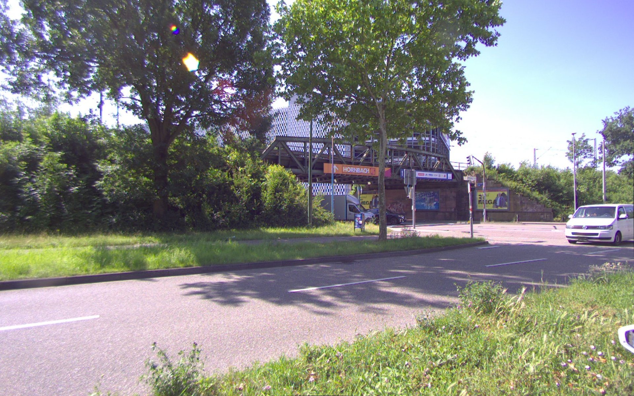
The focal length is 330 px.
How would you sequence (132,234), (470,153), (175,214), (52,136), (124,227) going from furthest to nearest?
1. (470,153)
2. (52,136)
3. (175,214)
4. (124,227)
5. (132,234)

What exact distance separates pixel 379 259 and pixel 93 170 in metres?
18.6

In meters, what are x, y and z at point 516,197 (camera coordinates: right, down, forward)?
(24.84, -0.38, 40.88)

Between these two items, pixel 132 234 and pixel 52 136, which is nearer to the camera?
pixel 132 234

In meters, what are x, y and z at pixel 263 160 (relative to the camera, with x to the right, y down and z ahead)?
(-5.64, -3.87, 32.71)

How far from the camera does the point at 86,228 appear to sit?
17.2 m

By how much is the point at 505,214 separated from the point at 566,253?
112 feet

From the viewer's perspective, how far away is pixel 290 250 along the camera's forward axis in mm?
10511

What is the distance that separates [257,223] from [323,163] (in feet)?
47.9

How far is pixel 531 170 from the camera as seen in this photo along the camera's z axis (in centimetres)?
4283

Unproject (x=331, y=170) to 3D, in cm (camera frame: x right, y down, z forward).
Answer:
(128, -303, 3458)

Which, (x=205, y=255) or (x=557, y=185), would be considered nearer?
(x=205, y=255)

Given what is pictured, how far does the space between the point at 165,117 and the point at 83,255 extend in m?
12.7

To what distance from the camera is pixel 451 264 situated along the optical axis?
8.91 metres

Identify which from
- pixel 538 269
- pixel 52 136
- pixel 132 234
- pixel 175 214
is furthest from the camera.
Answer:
pixel 52 136

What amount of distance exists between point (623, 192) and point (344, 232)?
4303 cm

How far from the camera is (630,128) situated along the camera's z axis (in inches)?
2154

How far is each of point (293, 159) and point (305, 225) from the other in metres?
13.0

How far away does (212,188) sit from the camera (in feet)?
73.4

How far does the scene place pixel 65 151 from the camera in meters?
19.8

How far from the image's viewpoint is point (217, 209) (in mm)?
20309

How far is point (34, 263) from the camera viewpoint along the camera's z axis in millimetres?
7454
